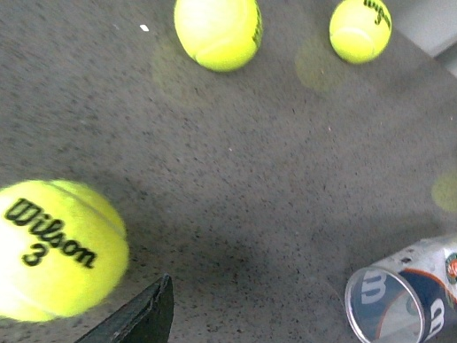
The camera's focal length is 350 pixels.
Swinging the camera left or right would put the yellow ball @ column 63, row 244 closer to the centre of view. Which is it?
Left

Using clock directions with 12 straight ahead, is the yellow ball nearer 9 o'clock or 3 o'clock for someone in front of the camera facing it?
3 o'clock

